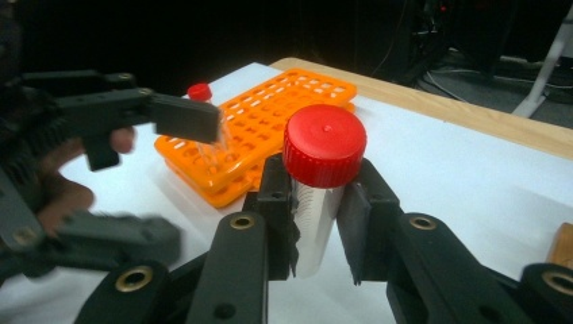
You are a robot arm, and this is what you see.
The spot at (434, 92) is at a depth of 1.629 m.
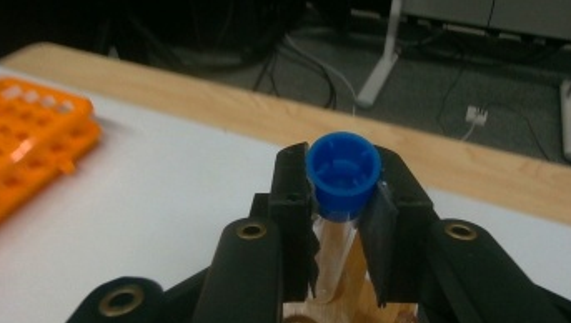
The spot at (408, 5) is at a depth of 1.442 m.
